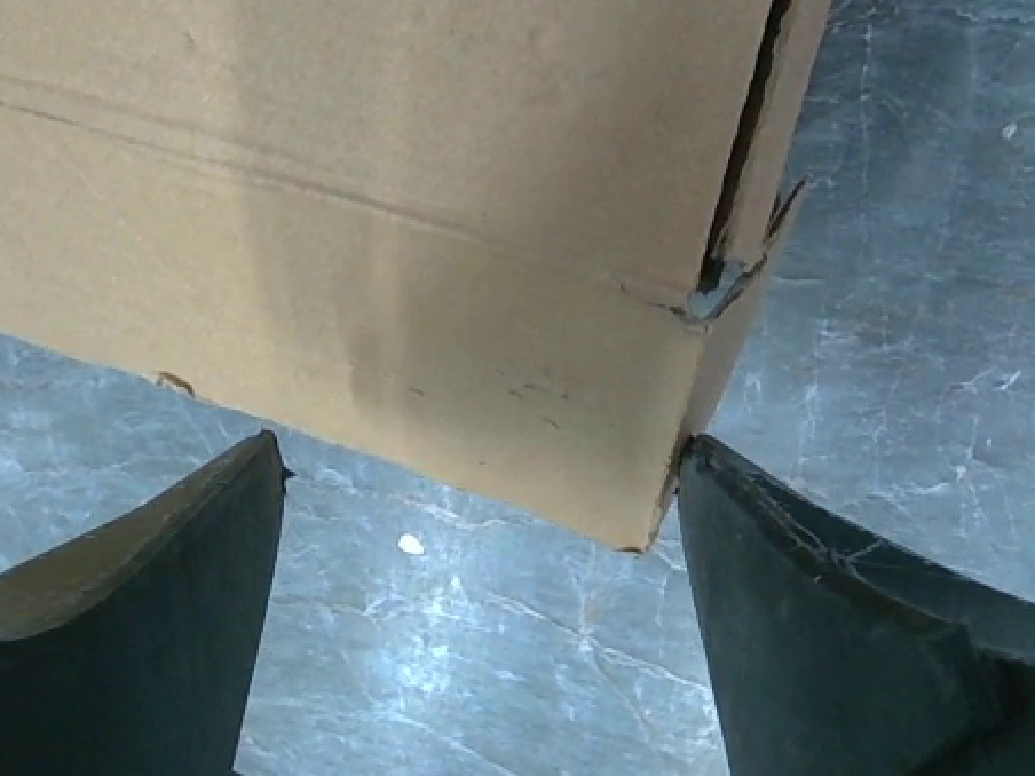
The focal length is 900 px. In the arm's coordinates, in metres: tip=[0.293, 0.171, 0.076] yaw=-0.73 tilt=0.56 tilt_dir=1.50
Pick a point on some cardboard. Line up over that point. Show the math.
Cardboard: pixel (362, 124)
Spot straight below the gripper: (490, 439)
Gap right in the picture ≈ -0.018 m
Gap up in the picture ≈ 0.054 m
Picture right, in the arm's axes = (cos(yaw), sin(yaw)) = (cos(-0.73), sin(-0.73)) = (0.745, -0.667)
Picture up, in the arm's axes = (-sin(yaw), cos(yaw)) = (0.667, 0.745)
Move = gap right * picture right + gap up * picture up = -0.018 * (0.745, -0.667) + 0.054 * (0.667, 0.745) = (0.023, 0.052) m
Target = tip + move = (0.293, 0.171) + (0.023, 0.052) = (0.316, 0.223) m
Distance to move = sqrt(0.023^2 + 0.052^2) = 0.057 m
Lined up already (within 0.02 m)? 0.057 >= 0.02, so no
